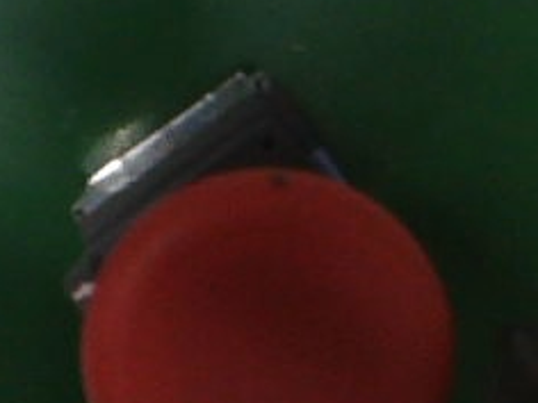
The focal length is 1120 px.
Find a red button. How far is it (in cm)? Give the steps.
Position in the image: (267, 333)
Edge pixels: (83, 351), (452, 351)
Size in pixels = 452 - 83 = 369 px
True size ~ 4.4 cm
Distance = focal length * true size / size in pixels = 1120 * 4.4 / 369 = 13.4 cm
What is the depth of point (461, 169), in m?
0.19
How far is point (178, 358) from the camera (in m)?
0.13
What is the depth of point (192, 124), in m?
0.18
